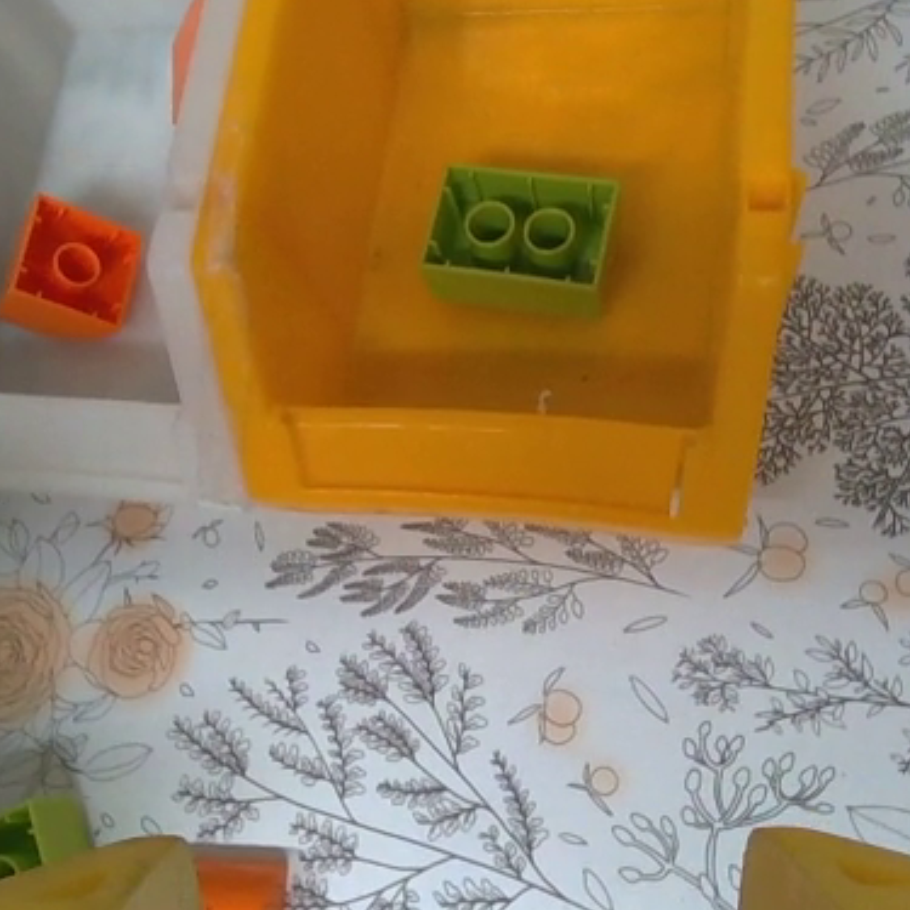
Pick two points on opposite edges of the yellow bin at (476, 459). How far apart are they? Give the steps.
True span: about 12.2 cm
Edges: (199, 218), (798, 240)
Span in pixels = sqrt((798 - 199)^2 + (240 - 218)^2) = 599 px
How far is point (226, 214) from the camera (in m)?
0.20
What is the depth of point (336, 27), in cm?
24.8
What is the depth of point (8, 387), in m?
0.29
